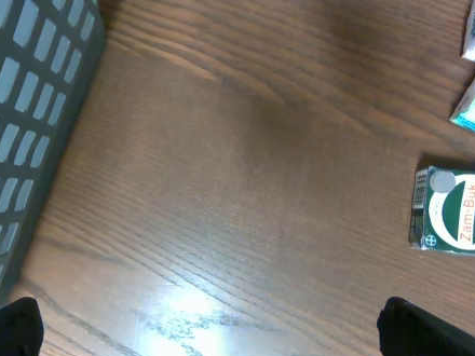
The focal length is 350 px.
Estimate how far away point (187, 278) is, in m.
0.30
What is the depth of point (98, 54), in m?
0.32
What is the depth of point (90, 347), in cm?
31.3
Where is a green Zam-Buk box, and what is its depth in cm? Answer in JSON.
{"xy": [464, 200], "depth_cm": 25.6}
